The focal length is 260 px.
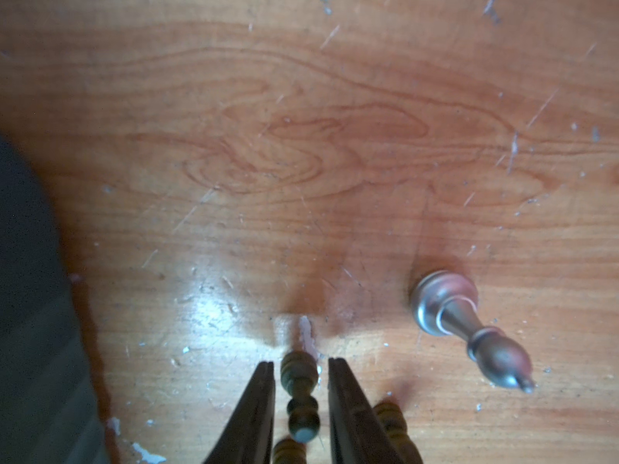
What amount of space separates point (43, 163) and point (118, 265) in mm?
37

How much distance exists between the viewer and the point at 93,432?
0.318 ft

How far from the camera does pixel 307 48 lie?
78mm

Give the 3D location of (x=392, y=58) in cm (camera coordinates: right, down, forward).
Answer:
(2.6, -5.1, 8.2)

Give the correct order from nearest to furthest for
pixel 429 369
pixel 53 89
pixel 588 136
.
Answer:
pixel 53 89 → pixel 588 136 → pixel 429 369

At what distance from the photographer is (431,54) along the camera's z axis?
0.272ft

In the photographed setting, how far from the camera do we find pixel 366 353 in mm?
115

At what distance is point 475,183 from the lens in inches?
3.83

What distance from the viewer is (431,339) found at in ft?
0.383

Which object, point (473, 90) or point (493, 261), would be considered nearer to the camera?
point (473, 90)

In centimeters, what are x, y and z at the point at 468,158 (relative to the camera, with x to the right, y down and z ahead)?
(5.7, -2.5, 9.4)

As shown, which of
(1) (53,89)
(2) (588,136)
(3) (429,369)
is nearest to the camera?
(1) (53,89)

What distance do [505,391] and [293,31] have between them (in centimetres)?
17.2

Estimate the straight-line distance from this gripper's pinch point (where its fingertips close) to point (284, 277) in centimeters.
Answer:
3.4

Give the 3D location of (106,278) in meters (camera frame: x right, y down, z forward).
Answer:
(-0.074, 0.016, 0.093)

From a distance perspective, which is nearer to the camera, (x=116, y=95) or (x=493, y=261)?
(x=116, y=95)

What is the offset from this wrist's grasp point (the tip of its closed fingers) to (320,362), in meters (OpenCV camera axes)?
(0.007, 0.004, 0.018)

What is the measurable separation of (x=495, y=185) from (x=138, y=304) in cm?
14.0

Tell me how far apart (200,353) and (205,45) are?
0.104 meters

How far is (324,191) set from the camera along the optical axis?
9.2 cm

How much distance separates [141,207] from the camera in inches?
3.42

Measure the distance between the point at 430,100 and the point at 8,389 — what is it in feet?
0.460

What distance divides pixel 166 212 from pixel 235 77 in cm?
4.8

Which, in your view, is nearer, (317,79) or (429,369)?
(317,79)

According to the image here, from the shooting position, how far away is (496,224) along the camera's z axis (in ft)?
0.339

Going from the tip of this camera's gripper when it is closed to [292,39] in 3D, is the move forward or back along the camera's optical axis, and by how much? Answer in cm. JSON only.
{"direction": "back", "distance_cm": 1.9}

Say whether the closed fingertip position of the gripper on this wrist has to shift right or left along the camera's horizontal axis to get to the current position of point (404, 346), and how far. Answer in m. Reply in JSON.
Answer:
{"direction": "right", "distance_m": 0.044}
